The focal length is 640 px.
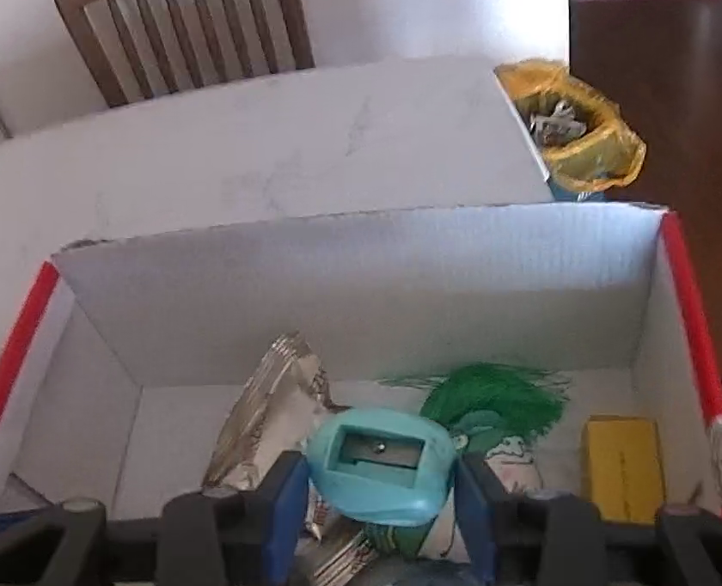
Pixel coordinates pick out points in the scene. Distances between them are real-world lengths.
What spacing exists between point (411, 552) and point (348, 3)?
3.797 ft

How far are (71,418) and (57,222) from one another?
0.262 metres

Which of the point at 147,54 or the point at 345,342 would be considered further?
the point at 147,54

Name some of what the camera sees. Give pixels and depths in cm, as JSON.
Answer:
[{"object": "green tassel", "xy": [492, 402], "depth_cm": 28.5}, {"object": "yellow block", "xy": [621, 471], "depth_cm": 23.5}, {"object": "blue pencil sharpener", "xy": [381, 462], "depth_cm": 14.2}]

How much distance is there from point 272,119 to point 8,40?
1.023 meters

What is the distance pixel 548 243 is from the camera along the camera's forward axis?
246mm

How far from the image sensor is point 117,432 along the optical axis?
32.0cm

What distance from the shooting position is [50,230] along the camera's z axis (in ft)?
1.580

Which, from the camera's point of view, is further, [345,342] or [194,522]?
[345,342]

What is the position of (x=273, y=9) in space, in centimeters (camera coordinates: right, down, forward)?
(-16.5, -52.7, 109.8)

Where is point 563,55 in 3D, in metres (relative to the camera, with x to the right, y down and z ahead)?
(0.433, -0.519, 1.270)

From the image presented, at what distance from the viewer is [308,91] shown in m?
0.530

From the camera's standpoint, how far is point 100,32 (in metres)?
1.092

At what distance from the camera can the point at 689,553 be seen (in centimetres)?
7.3

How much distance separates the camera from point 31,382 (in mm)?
254

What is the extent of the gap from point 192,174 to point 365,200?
0.152 metres

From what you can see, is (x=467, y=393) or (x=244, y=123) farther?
(x=244, y=123)

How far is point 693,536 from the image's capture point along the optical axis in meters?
0.077
